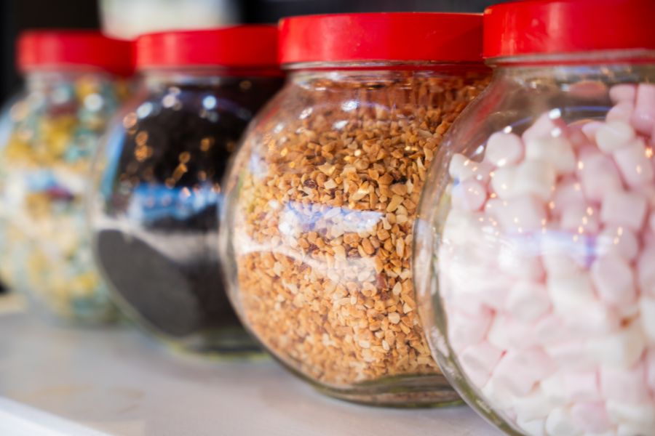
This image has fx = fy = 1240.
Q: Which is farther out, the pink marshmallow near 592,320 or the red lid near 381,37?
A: Between the pink marshmallow near 592,320 and the red lid near 381,37, the object deeper in the scene is the red lid.
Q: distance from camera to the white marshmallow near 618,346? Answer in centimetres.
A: From the lens, the white marshmallow near 618,346 is about 36.4cm away.
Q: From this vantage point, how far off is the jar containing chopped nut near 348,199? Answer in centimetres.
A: From the lens, the jar containing chopped nut near 348,199 is about 42.5cm away.
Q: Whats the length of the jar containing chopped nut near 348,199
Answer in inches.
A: Lengthwise, the jar containing chopped nut near 348,199 comes in at around 5.2in.
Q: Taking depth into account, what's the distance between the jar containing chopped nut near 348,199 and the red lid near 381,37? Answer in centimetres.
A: A string stretched from the jar containing chopped nut near 348,199 to the red lid near 381,37 would measure 5.7cm.
